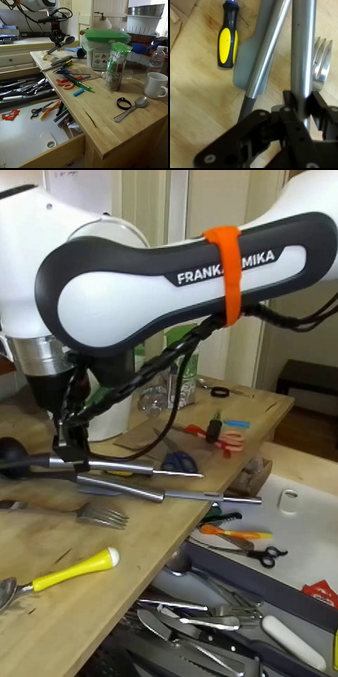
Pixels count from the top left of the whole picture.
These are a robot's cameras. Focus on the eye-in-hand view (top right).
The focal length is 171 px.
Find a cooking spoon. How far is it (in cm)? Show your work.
Position in the image: (303, 51)
Edges: (291, 63), (312, 64)
Size in the image = sqrt((312 - 291)^2 + (64 - 63)^2) = 21 px
True size: about 1.9 cm
Depth = focal length * true size / size in the image = 171 * 1.9 / 21 = 15.5 cm
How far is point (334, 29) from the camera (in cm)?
23.9
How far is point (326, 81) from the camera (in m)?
0.254
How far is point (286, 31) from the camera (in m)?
0.250
